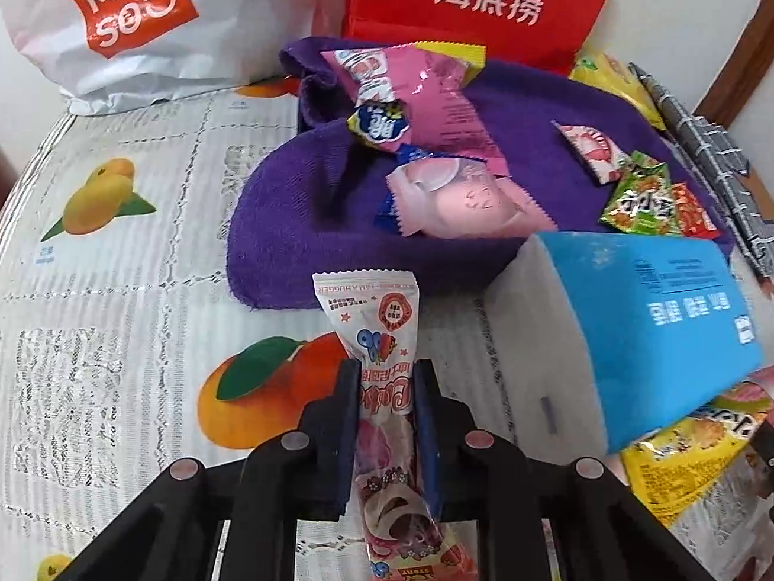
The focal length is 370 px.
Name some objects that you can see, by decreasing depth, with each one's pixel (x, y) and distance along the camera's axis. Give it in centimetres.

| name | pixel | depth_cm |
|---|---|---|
| yellow snack packet | [602, 71] | 31.0 |
| small red snack packet | [609, 163] | 23.7 |
| green snack packet | [642, 202] | 19.9 |
| yellow snack packet | [473, 55] | 19.8 |
| pink snack bag | [440, 118] | 18.1 |
| pink snack bag | [444, 198] | 15.3 |
| purple towel | [310, 206] | 14.5 |
| blue paper box | [603, 342] | 10.4 |

